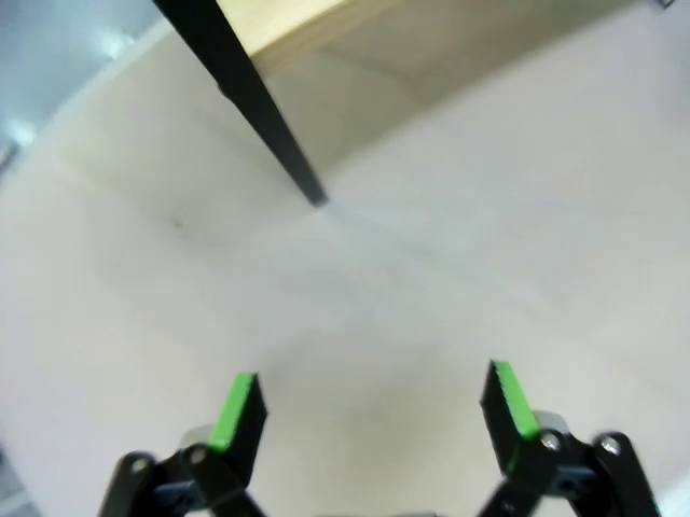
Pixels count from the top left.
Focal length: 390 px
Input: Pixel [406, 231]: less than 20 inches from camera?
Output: Yes.
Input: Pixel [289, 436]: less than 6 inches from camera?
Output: No.
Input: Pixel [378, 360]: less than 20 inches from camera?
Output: Yes.
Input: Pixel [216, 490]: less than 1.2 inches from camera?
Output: No.
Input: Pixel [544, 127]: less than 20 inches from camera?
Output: Yes.
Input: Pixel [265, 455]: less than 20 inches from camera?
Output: Yes.
